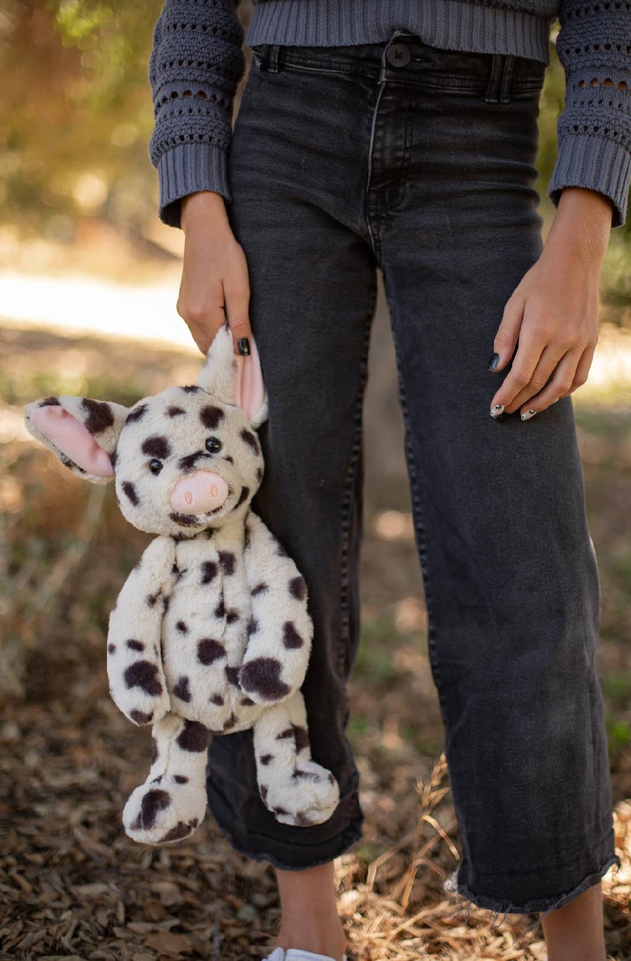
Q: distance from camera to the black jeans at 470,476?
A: Around 37.0 in.
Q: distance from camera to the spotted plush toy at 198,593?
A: Around 37.4 in.
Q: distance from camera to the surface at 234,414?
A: Around 38.3 in.
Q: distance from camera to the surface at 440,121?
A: Around 36.7 in.
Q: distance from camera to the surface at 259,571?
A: Around 38.0 in.
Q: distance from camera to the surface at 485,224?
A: Around 37.2 in.
